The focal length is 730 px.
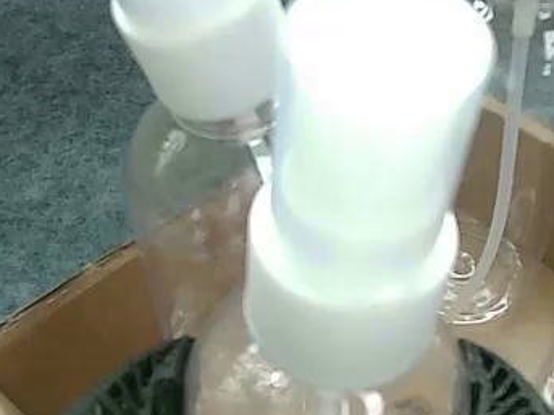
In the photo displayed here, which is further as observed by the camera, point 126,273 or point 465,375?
point 126,273

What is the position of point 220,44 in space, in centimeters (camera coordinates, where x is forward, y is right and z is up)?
(9.9, -0.8, 2.2)

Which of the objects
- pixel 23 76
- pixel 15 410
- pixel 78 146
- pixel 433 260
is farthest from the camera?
pixel 23 76

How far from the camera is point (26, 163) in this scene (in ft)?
0.832

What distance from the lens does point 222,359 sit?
10.6cm

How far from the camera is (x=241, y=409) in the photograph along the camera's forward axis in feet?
0.333

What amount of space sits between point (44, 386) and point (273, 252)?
0.117 meters

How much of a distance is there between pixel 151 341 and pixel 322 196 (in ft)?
0.453

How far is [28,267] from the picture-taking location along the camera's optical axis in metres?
0.225

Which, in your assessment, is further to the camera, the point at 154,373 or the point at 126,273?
the point at 126,273

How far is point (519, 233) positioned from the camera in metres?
0.188

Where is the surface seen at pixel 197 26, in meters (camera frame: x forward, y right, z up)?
(0.095, -0.010, 0.024)

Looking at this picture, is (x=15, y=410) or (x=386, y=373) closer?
(x=386, y=373)

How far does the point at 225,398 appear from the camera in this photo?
103 millimetres

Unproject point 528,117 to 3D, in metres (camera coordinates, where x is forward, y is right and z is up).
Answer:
(0.153, 0.053, 0.019)

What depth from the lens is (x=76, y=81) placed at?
0.281 meters

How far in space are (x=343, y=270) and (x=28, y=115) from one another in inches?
8.68

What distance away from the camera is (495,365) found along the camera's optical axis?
112 mm

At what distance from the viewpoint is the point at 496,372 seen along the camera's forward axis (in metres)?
0.111

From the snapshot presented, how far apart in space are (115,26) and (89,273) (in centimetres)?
16.0

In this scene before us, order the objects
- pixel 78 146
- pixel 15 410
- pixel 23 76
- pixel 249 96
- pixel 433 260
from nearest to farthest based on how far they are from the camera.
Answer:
pixel 433 260 → pixel 249 96 → pixel 15 410 → pixel 78 146 → pixel 23 76
